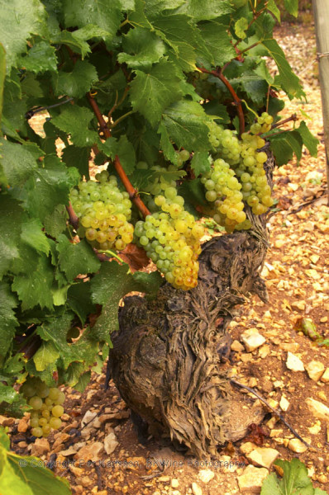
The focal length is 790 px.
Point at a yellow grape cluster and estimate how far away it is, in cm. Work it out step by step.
Location: (172, 238)
Edges: (159, 182), (184, 289)
Size in the image = sqrt((184 - 159)^2 + (289 - 182)^2) = 110 px
Physical size: about 13.4 cm
Depth = focal length * physical size / size in the image = 790 * 13.4 / 110 = 96.2 cm
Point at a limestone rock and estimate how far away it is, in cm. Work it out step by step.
Location: (263, 457)
Edges: (246, 457), (277, 456)
Size in the image = sqrt((277 - 246)^2 + (457 - 456)^2) = 31 px
Physical size: about 4.4 cm
Depth = focal length * physical size / size in the image = 790 * 4.4 / 31 = 112.1 cm
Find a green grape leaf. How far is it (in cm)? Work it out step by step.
Location: (115, 291)
Edges: (92, 332), (135, 272)
Size in the image = sqrt((135 - 92)^2 + (332 - 272)^2) = 74 px
Physical size: about 9.0 cm
Depth = focal length * physical size / size in the image = 790 * 9.0 / 74 = 96.1 cm
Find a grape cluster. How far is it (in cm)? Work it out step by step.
Location: (238, 174)
Edges: (231, 231), (264, 112)
Size in the image = sqrt((264 - 231)^2 + (231 - 112)^2) = 123 px
Physical size: about 16.7 cm
Depth = focal length * physical size / size in the image = 790 * 16.7 / 123 = 107.3 cm
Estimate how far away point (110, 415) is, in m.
1.251
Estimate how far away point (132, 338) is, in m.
1.054
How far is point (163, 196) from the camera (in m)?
0.991
